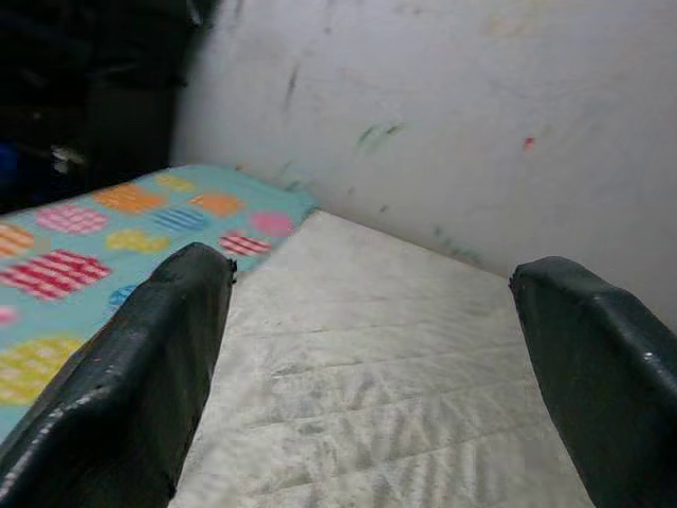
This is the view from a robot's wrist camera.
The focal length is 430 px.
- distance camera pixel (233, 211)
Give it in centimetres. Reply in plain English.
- The range from the camera to pixel (233, 211) is 116.0cm.
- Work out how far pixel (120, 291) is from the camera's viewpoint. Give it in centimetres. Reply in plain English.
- Relative to the camera, pixel (120, 291) sits at a depth of 75.2cm.
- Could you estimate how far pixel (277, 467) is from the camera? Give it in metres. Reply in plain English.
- Pixel (277, 467) lies at roughly 0.529m from the camera.
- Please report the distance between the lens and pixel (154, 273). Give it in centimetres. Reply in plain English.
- The distance from the camera to pixel (154, 273) is 8.0cm.
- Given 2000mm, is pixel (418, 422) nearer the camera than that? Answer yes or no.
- Yes
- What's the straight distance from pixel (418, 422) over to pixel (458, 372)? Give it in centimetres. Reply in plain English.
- The estimated distance from pixel (458, 372) to pixel (418, 422) is 17.8cm.
